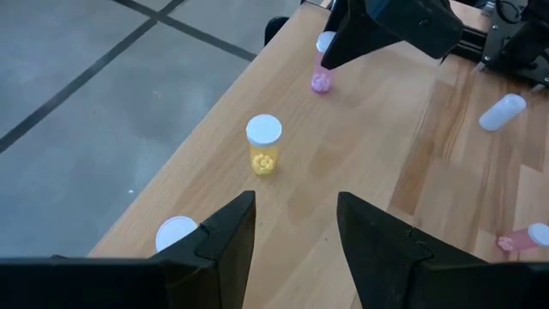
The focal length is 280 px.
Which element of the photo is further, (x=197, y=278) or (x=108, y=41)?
(x=108, y=41)

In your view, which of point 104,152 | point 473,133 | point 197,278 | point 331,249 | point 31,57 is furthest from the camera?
point 31,57

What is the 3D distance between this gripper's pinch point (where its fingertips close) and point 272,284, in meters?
0.129

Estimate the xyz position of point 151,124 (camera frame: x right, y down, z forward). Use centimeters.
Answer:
(-63.8, -16.9, 141.3)

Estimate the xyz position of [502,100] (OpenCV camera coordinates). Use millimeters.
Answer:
(356, -89, 433)

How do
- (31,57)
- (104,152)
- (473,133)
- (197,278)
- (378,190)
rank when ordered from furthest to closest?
(31,57) > (104,152) > (473,133) > (378,190) > (197,278)

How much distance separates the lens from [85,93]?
1.483 metres

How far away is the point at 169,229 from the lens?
168 millimetres

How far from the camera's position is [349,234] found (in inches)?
3.66

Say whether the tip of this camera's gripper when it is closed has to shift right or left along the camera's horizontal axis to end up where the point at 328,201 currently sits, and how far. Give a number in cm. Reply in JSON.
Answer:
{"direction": "right", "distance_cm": 3.5}

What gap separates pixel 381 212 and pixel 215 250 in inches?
2.08

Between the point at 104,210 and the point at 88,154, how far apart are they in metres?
0.314

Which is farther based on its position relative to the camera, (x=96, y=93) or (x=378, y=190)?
(x=96, y=93)

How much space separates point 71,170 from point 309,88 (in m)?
1.398

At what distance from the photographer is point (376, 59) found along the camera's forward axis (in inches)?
12.83

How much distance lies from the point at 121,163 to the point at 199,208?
1261 millimetres

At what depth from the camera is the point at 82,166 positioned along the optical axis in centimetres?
129.1

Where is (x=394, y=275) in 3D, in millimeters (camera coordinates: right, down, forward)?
(29, 29, 68)

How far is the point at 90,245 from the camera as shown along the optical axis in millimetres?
1136

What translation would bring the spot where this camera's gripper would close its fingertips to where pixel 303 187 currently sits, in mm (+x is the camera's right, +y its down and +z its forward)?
(14, 8, 140)

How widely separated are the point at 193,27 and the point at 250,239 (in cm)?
195.2

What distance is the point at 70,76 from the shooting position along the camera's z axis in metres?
1.532

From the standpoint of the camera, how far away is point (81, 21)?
5.718 feet

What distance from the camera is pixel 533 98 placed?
1.676ft

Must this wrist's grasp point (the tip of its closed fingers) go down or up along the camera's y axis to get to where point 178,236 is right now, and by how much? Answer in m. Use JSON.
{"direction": "down", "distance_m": 0.029}

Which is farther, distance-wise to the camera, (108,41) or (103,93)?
(108,41)

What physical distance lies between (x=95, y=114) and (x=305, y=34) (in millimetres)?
1451
